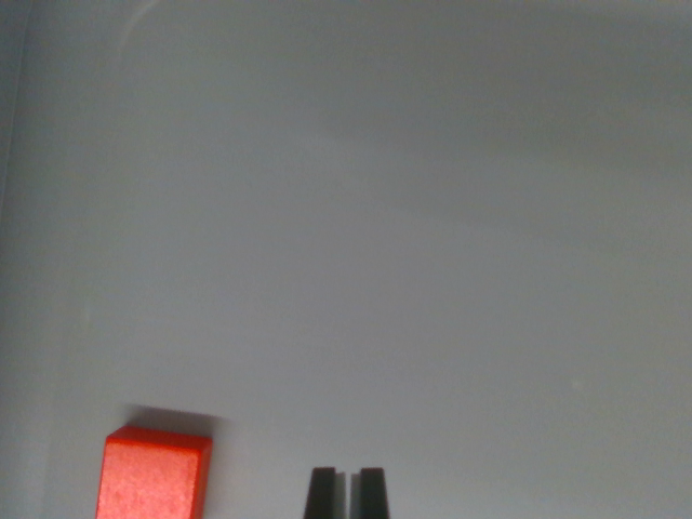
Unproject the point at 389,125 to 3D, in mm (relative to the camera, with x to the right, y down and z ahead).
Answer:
(19, -67, 314)

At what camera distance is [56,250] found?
0.322 meters

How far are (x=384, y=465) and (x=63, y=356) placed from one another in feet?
0.540

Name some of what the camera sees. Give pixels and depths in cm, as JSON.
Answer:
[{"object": "red block", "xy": [151, 474], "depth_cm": 30.4}]

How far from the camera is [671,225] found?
1.022 feet

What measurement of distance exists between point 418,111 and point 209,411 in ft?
0.578

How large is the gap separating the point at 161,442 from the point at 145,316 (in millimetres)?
61

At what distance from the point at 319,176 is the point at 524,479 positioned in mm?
174

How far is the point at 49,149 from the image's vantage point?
319mm

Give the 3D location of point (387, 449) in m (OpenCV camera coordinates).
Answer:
(0.018, 0.088, 0.319)

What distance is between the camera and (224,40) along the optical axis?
31.5 cm

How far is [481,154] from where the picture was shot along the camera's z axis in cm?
31.3

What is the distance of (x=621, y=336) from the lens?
313mm

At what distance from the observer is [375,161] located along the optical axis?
1.034 feet

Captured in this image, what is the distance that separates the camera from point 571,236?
1.027 ft
